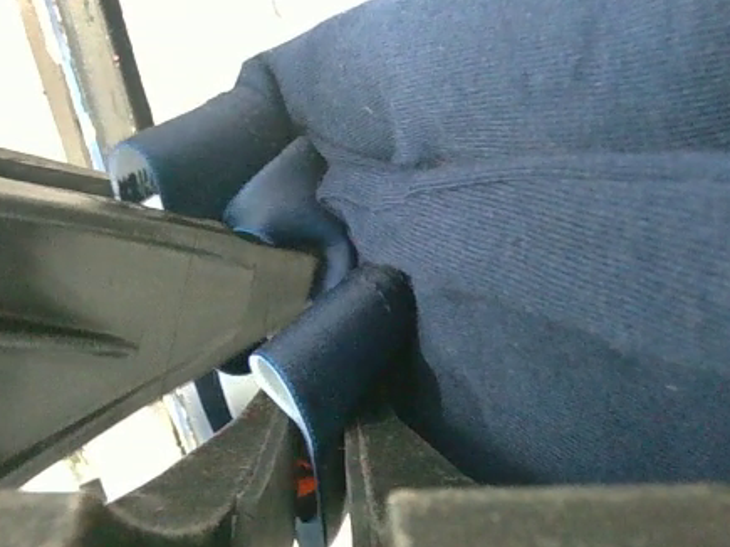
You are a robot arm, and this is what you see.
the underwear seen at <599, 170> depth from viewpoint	0.080 metres
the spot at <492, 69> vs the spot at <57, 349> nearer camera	The spot at <492, 69>
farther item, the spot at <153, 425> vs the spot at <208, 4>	The spot at <153, 425>
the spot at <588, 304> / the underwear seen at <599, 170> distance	0.017 metres
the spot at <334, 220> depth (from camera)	0.131 metres
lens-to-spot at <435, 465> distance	0.087 metres
